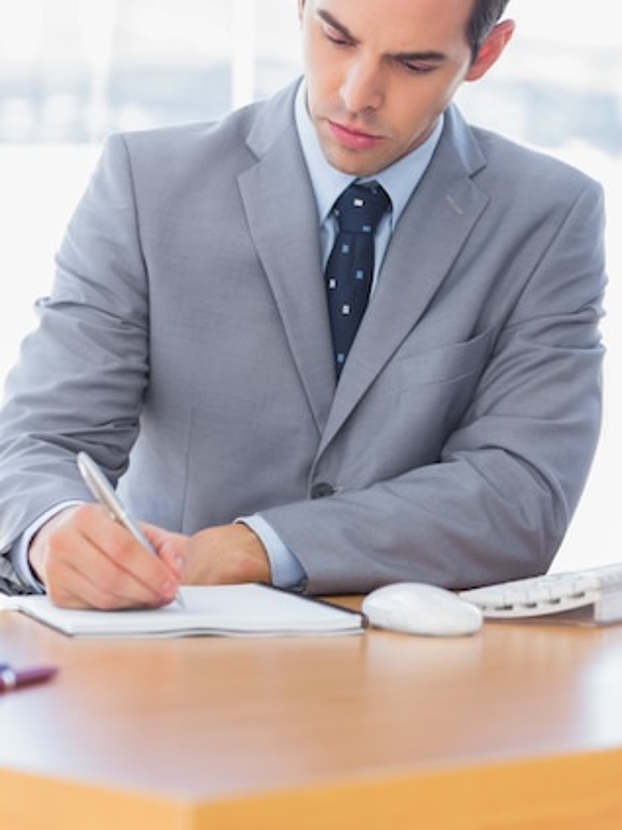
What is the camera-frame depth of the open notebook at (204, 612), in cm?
208.7
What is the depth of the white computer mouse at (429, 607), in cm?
209.1
